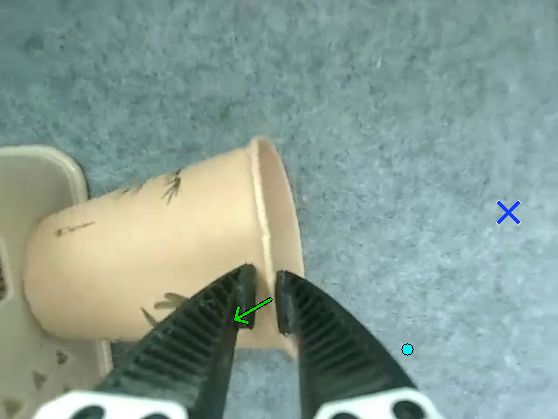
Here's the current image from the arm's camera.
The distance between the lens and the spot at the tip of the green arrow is 11 cm.
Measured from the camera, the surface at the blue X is 16 cm away.
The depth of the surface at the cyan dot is 19 cm.
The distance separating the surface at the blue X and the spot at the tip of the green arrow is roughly 12 cm.
